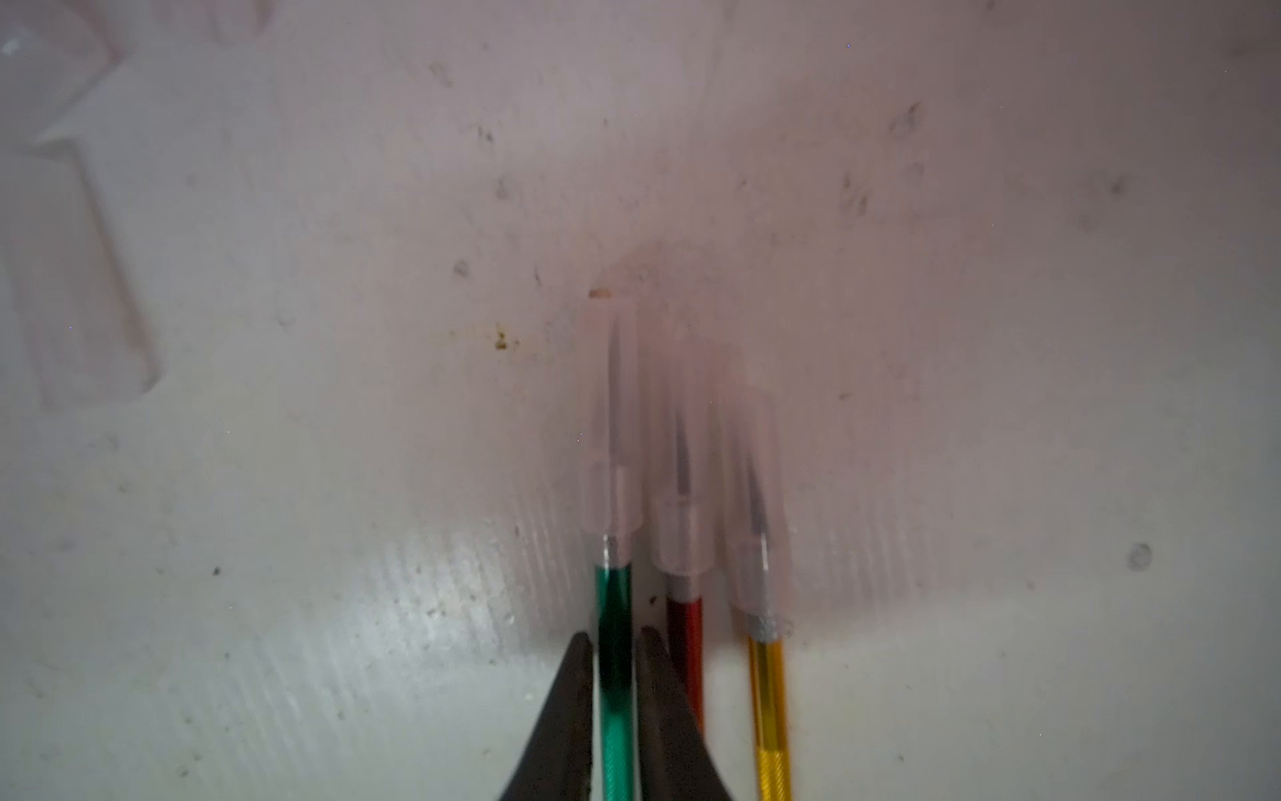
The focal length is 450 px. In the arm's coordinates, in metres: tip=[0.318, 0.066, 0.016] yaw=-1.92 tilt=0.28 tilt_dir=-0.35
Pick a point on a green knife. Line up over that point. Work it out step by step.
Green knife: pixel (616, 693)
Where the gripper would land: (622, 655)
Error right in the picture: about -0.001 m
Error up in the picture: about -0.004 m
Picture right, in the arm's axes = (cos(yaw), sin(yaw)) = (cos(-1.92), sin(-1.92)) = (-0.342, -0.940)
Picture up, in the arm's axes = (-sin(yaw), cos(yaw)) = (0.940, -0.342)
Move = error right * picture right + error up * picture up = -0.001 * (-0.342, -0.940) + (-0.004) * (0.940, -0.342) = (-0.003, 0.002) m
New position = tip + move = (0.318, 0.066) + (-0.003, 0.002) = (0.315, 0.068) m
Distance to move = sqrt((-0.003)^2 + 0.002^2) = 0.004 m
Lined up before moving (within 0.02 m)? 0.004 < 0.02, so yes
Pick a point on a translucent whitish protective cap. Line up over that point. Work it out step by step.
Translucent whitish protective cap: pixel (609, 444)
Where the gripper would land: (622, 655)
Error right in the picture: about -0.003 m
Error up in the picture: about 0.041 m
Picture right, in the arm's axes = (cos(yaw), sin(yaw)) = (cos(-1.92), sin(-1.92)) = (-0.342, -0.940)
Picture up, in the arm's axes = (-sin(yaw), cos(yaw)) = (0.940, -0.342)
Move = error right * picture right + error up * picture up = -0.003 * (-0.342, -0.940) + 0.041 * (0.940, -0.342) = (0.040, -0.011) m
New position = tip + move = (0.318, 0.066) + (0.040, -0.011) = (0.358, 0.055) m
Distance to move = sqrt(0.040^2 + (-0.011)^2) = 0.041 m
Lined up before moving (within 0.02 m)? 0.041 >= 0.02, so no
